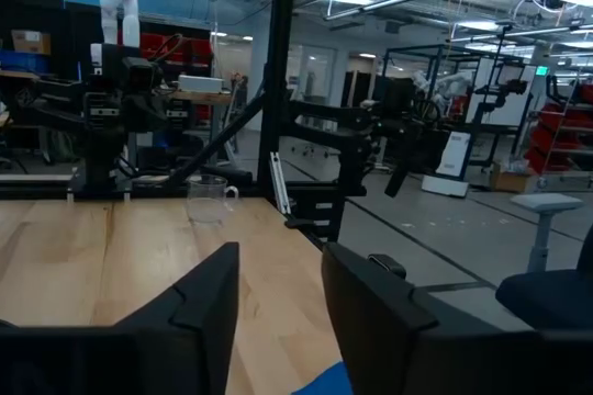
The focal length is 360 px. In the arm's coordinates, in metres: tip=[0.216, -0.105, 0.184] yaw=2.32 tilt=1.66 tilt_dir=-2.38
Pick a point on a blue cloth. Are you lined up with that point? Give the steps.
Blue cloth: at (334, 374)
Going straight down, the gripper lands: below the image
Error right in the image ≈ 0.088 m
Error up in the image ≈ 0.182 m
Image right, in the arm's axes = (cos(yaw), sin(yaw)) = (cos(2.32), sin(2.32)) = (-0.681, 0.732)
Image up, in the arm's axes = (-sin(yaw), cos(yaw)) = (-0.732, -0.681)
Move = error right * image right + error up * image up = 0.088 * (-0.681, 0.732) + 0.182 * (-0.732, -0.681) = (-0.193, -0.060) m
New position = tip + move = (0.216, -0.105) + (-0.193, -0.060) = (0.023, -0.165) m
Length of the move = sqrt((-0.193)^2 + (-0.060)^2) = 0.202 m
Lined up (within 0.02 m)? 0.202 >= 0.02, so no
